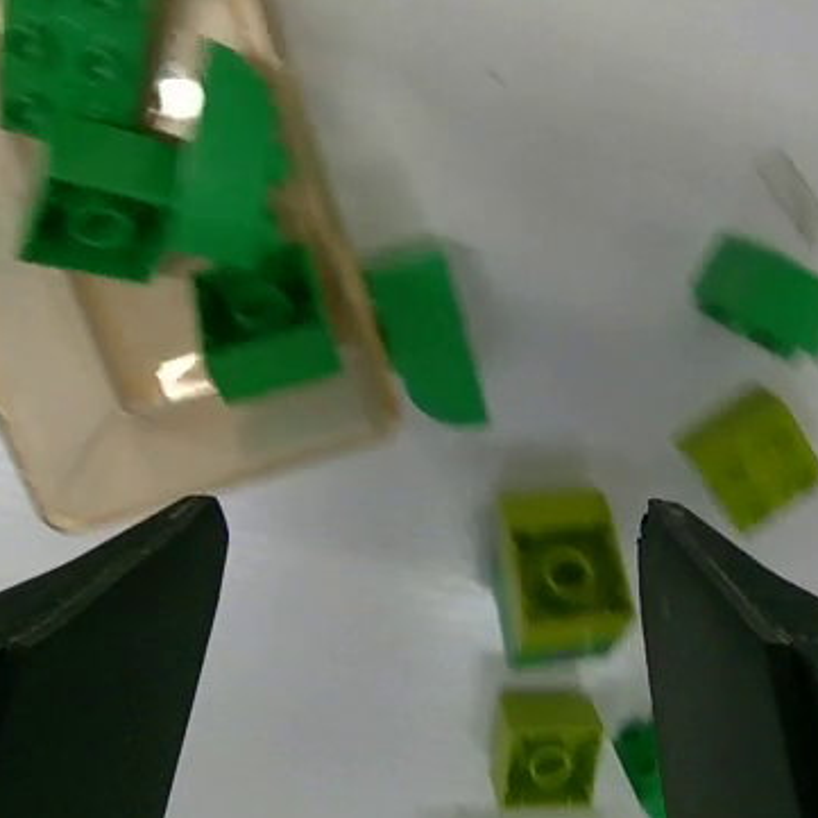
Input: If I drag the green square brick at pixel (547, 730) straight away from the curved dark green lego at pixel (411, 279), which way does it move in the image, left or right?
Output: right
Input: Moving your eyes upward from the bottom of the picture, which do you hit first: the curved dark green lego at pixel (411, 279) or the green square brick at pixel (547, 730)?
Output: the green square brick
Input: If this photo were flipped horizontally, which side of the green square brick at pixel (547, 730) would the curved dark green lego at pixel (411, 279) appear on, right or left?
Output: right
